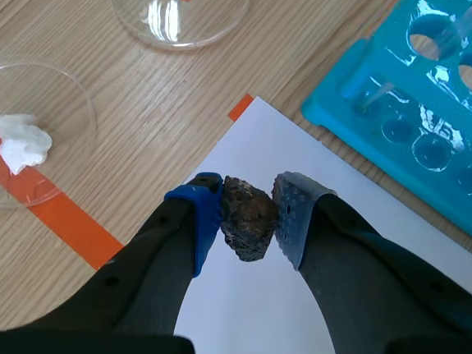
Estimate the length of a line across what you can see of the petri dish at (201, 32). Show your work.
Actual size ≈ 8.1 cm
Opposite edges: (117, 16), (243, 16)
Size in the image = 243 − 117 = 126 px
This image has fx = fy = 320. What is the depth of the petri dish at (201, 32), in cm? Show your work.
Depth = focal length × actual size ÷ size in the image = 320 × 8.1 ÷ 126 = 20.6 cm
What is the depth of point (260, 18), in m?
0.206
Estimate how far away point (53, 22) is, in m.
0.206
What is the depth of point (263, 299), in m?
0.175
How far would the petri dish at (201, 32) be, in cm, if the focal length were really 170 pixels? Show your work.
Depth = focal length × actual size ÷ size in the image = 170 × 8.1 ÷ 126 = 10.9 cm
